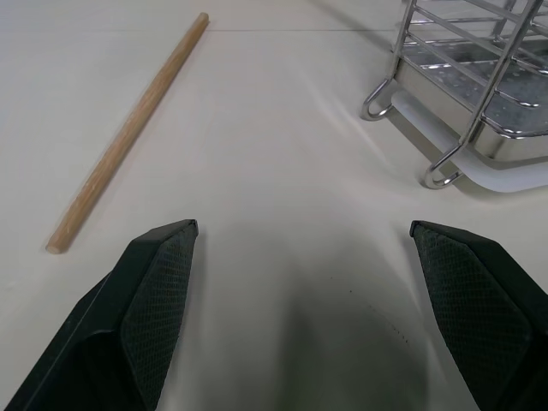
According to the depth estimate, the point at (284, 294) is 3.9 inches from the camera.
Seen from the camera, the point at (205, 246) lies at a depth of 4.3 inches.
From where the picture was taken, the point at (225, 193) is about 4.8 inches away.
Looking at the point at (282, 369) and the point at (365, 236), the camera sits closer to the point at (282, 369).
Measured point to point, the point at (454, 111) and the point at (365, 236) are 2.4 inches apart.
